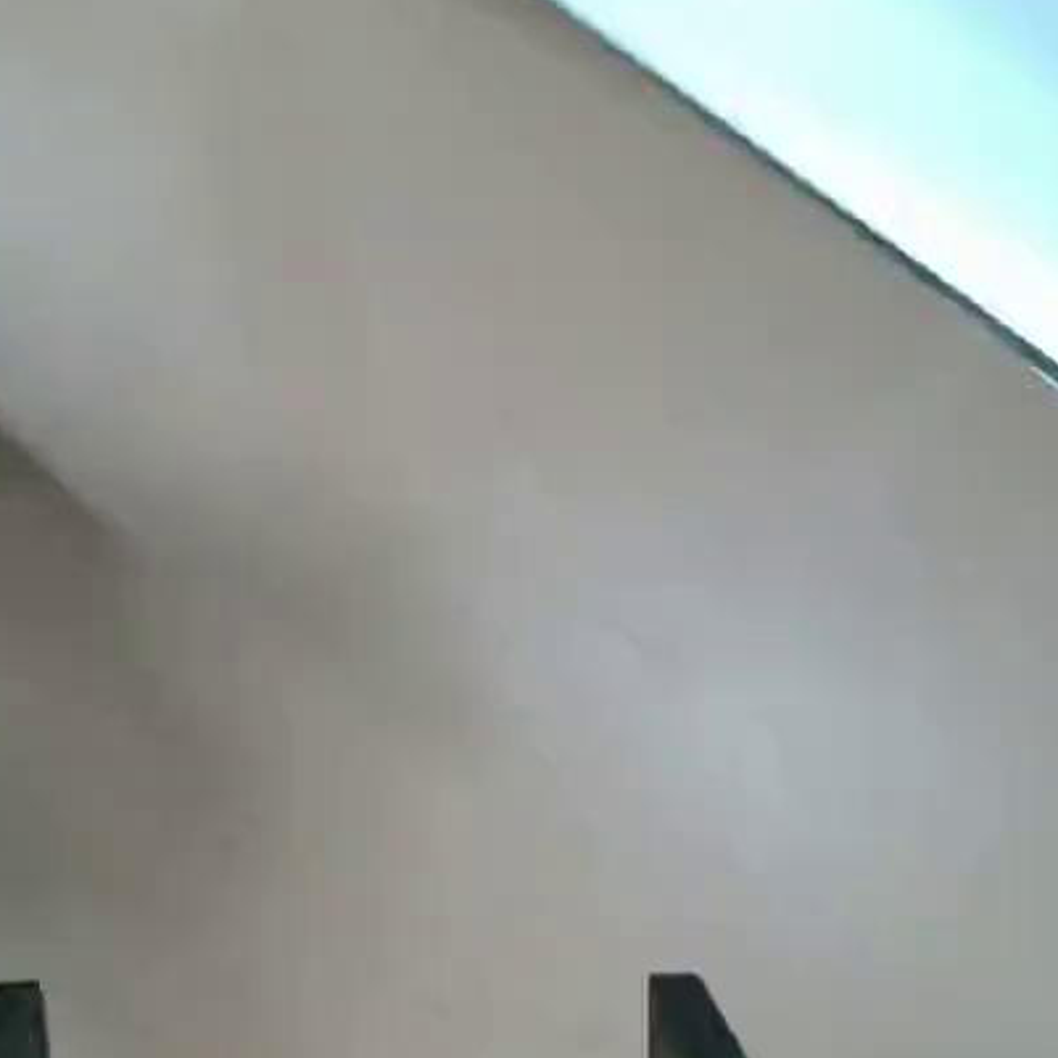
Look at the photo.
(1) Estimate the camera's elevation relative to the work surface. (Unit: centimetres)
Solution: 48.8
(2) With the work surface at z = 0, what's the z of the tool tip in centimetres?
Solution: 33.5
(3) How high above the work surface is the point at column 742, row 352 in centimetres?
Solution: 0.0
